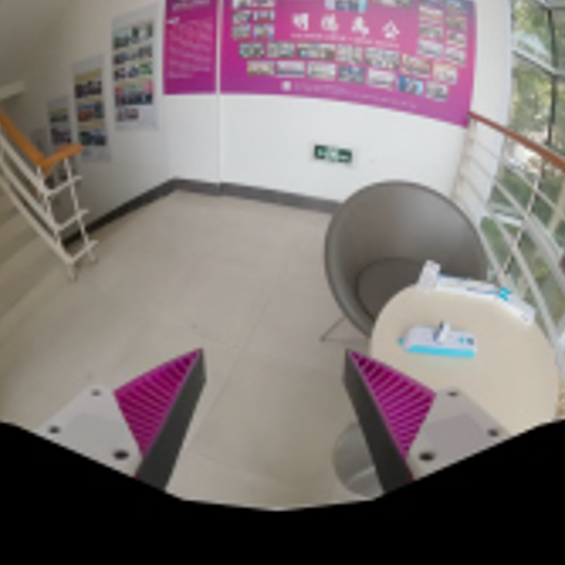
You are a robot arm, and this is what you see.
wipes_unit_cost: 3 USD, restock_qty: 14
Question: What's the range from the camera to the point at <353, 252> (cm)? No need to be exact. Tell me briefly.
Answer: Somewhere near 129cm.

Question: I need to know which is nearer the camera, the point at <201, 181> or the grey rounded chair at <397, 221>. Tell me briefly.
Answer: That's the grey rounded chair at <397, 221>.

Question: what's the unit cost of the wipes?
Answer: 3 USD

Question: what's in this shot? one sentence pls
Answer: A gripper's two magenta-padded fingers point into a bright stair landing with a grey rounded chair, a small round table holding some white and blue items, and posters on the wall.

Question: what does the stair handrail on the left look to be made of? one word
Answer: Wood

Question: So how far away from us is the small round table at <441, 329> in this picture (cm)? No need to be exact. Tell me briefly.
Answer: It's about 58cm away.

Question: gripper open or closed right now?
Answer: The gripper is open.

